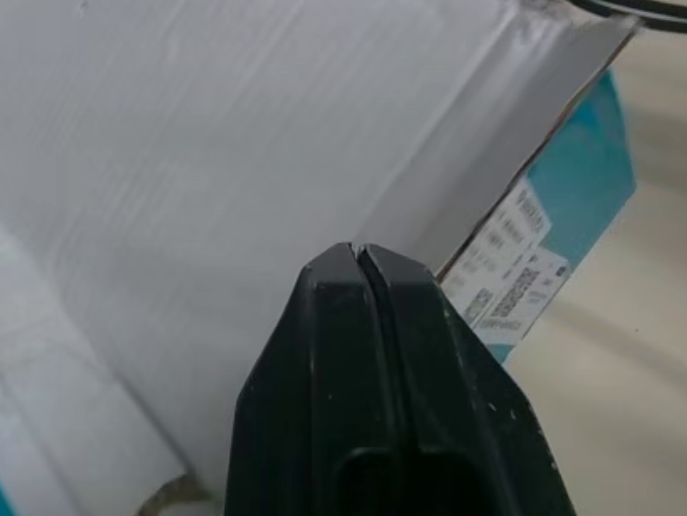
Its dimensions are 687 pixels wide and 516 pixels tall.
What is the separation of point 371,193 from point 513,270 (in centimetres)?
3.4

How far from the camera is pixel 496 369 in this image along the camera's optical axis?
70mm

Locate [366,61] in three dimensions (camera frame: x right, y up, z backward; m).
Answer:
(0.004, 0.040, -0.132)

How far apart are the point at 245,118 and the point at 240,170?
11 mm

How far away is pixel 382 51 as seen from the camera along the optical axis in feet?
0.428

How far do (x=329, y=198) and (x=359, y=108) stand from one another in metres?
0.019

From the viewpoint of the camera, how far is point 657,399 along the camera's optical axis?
25.3 centimetres

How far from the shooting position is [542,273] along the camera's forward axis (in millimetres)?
153

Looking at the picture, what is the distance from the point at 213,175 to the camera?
142 millimetres

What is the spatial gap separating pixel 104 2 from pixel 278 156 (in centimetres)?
7.4

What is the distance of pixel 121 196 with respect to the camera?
0.156 meters

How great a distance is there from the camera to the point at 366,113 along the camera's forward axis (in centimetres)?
13.0

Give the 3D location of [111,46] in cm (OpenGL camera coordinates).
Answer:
(-5.9, 5.4, -16.2)

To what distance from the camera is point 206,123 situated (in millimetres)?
143

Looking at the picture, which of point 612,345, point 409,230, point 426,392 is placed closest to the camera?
point 426,392

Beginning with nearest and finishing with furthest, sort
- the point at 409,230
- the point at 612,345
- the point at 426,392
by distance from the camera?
the point at 426,392, the point at 409,230, the point at 612,345

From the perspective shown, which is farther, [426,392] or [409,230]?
[409,230]

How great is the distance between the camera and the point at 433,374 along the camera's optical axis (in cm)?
6.7

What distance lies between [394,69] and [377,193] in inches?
0.99

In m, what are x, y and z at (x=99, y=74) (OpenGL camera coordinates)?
(-0.063, 0.047, -0.165)
